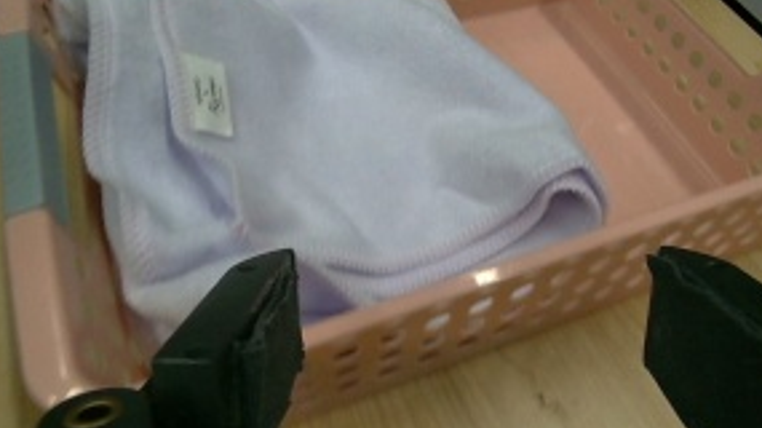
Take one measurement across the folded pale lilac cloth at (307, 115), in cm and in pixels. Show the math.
Actual span ≈ 16.3 cm
Edge pixels: (95, 177), (498, 60)
Span in pixels = √((498 - 95)² + (177 - 60)²) = 420 px
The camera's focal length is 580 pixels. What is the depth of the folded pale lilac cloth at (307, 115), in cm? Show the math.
Distance from the camera = focal length × actual span / span in pixels = 580 × 16.3 / 420 = 22.5 cm
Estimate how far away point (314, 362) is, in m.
0.156
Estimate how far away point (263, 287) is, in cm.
8.3
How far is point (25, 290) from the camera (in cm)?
14.5
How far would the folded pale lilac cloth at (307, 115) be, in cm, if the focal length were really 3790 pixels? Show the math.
Distance from the camera = focal length × actual span / span in pixels = 3790 × 16.3 / 420 = 147.1 cm
